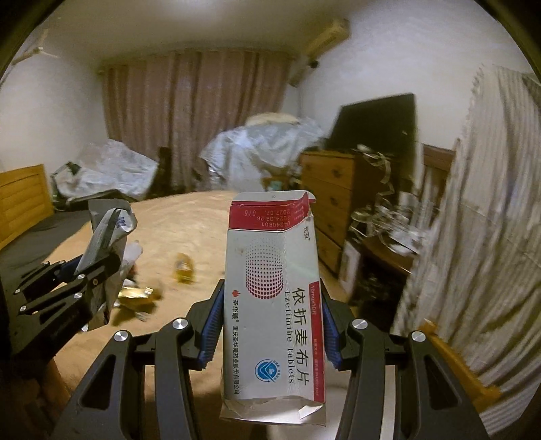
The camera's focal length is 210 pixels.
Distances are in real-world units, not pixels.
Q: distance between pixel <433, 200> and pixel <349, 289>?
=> Looks like 79.7 centimetres.
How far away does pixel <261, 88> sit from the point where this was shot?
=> It's roughly 248.7 centimetres from the lens.
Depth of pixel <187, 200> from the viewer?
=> Close to 132.9 centimetres.
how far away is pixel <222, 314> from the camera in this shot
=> 8.7 centimetres from the camera.
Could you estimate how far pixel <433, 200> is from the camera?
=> Around 91.0 centimetres.
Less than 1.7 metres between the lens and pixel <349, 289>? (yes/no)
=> Yes.
